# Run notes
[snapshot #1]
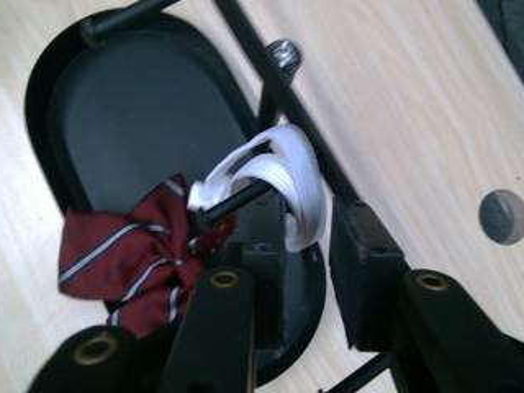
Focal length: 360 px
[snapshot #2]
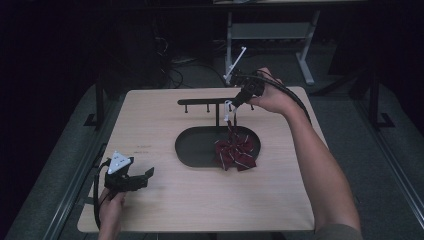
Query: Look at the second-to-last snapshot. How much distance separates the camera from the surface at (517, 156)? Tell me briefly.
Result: 320 millimetres or so.
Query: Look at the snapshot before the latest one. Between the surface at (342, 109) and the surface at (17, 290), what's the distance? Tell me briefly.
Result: Roughly 298 millimetres in a straight line.
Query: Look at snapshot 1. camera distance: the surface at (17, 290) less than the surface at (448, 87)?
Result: Yes
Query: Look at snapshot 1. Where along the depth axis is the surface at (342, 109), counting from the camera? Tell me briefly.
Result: It's roughly 311 millimetres from the lens.
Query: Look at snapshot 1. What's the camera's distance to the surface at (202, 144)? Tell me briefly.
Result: Approximately 294 millimetres.
